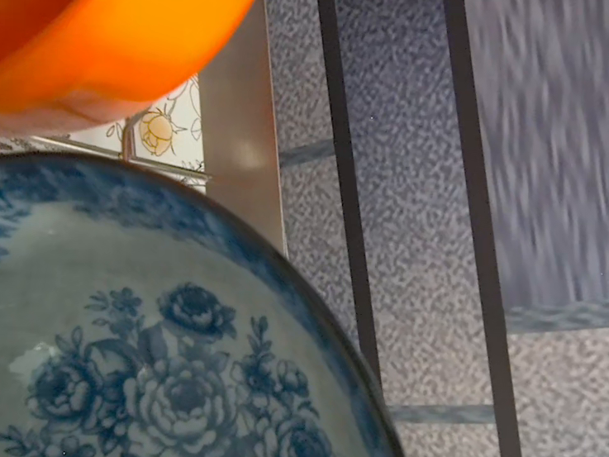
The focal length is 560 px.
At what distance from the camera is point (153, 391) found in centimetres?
12.7

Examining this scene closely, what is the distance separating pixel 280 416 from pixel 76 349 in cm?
4.8

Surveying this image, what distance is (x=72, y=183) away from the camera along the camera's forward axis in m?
0.086

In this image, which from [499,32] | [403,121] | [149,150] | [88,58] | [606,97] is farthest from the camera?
[403,121]

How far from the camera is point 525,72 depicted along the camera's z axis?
1.027 feet

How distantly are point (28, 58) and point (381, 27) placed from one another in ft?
1.007

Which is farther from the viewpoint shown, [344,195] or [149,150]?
[344,195]

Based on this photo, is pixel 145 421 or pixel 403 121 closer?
pixel 145 421

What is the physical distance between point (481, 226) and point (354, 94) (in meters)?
0.117

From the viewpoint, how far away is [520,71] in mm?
315

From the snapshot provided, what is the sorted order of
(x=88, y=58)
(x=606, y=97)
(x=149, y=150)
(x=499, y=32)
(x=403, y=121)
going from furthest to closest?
(x=403, y=121) → (x=499, y=32) → (x=606, y=97) → (x=149, y=150) → (x=88, y=58)

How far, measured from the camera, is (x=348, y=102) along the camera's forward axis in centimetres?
37.3

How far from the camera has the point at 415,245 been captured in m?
0.349

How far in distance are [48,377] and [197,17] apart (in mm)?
81

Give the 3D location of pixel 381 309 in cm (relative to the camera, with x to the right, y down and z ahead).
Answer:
(5.2, 5.0, 36.1)

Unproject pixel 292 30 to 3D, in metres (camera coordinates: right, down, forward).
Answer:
(-0.006, -0.127, 0.395)

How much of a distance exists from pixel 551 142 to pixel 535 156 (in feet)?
0.037

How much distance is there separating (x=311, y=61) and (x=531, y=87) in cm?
14.8

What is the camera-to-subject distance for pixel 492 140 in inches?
12.71

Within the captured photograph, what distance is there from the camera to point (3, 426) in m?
0.125

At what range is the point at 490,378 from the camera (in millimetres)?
324

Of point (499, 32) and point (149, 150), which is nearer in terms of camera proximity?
point (149, 150)

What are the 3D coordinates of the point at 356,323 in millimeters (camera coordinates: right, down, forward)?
(37, 61, 371)
